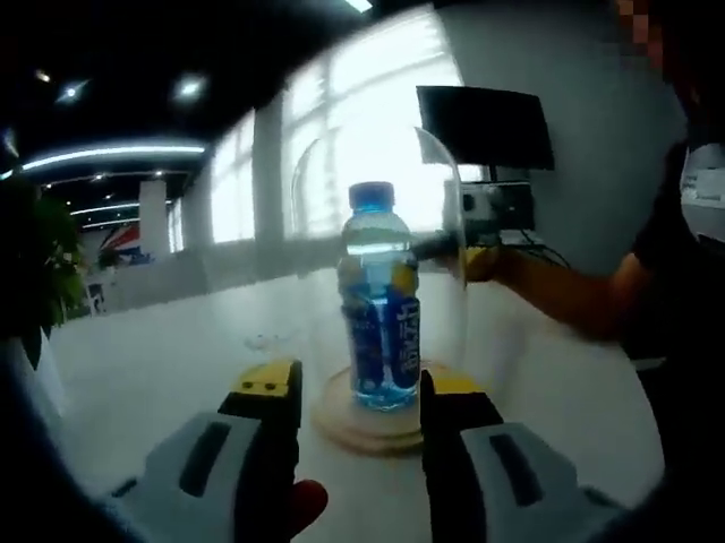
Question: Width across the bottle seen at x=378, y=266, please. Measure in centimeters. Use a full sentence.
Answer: The estimated width of the bottle seen at x=378, y=266 is 6.0 centimeters.

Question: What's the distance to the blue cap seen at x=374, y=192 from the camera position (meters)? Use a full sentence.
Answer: Seen from the camera, the blue cap seen at x=374, y=192 lies at a depth of 0.191 meters.

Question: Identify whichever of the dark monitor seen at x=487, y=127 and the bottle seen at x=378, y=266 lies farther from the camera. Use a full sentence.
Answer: Out of the dark monitor seen at x=487, y=127 and the bottle seen at x=378, y=266, the one further from the camera is the dark monitor.

